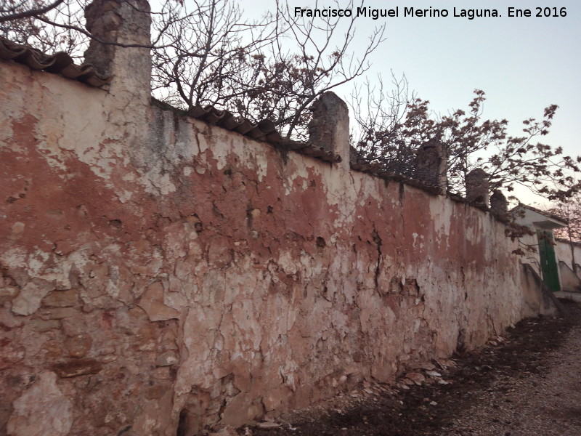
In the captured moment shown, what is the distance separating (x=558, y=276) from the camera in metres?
16.5

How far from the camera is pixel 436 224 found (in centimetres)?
681

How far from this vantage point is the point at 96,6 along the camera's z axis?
3264 mm

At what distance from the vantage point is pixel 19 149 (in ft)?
8.26

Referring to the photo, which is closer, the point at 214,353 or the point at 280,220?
the point at 214,353

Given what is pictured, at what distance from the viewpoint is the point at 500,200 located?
10367 millimetres

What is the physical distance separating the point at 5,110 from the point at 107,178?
0.67 m

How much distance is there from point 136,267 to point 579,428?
4.34 meters

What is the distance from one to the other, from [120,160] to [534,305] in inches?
420

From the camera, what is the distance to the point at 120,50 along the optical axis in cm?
309

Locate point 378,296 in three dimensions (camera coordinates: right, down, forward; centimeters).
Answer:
(107, 95, 538)

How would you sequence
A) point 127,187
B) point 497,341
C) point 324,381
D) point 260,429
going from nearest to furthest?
point 127,187 → point 260,429 → point 324,381 → point 497,341

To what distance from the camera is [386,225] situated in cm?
560

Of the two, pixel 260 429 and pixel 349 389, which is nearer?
pixel 260 429

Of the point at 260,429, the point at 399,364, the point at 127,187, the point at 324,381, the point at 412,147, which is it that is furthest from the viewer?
the point at 412,147

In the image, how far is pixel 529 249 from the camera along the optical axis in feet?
38.1

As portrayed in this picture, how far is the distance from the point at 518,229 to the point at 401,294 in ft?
18.1

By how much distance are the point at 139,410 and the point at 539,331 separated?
8725mm

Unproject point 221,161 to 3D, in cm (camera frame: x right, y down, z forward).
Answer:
(-57, -46, 363)

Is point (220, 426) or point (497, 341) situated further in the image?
point (497, 341)

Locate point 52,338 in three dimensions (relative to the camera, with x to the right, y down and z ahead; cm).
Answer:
(-139, 70, 258)

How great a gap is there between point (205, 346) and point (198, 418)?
0.53m

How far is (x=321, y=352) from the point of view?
14.8ft
